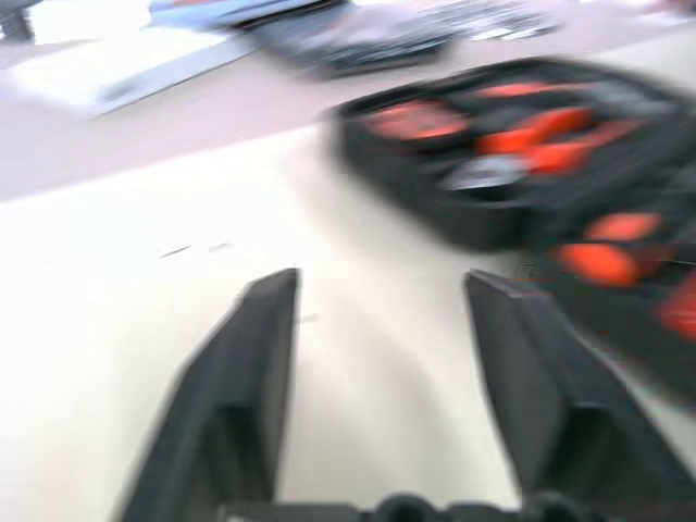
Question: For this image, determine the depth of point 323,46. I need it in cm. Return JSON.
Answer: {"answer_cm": 38.8}

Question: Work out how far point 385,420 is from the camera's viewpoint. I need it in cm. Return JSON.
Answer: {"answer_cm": 13.4}

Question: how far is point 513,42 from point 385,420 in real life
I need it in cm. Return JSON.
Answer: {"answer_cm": 52.7}

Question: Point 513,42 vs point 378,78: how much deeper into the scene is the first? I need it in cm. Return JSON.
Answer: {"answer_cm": 11.5}

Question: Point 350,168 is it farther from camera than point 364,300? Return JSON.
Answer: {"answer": true}

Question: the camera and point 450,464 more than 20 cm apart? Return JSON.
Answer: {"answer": false}

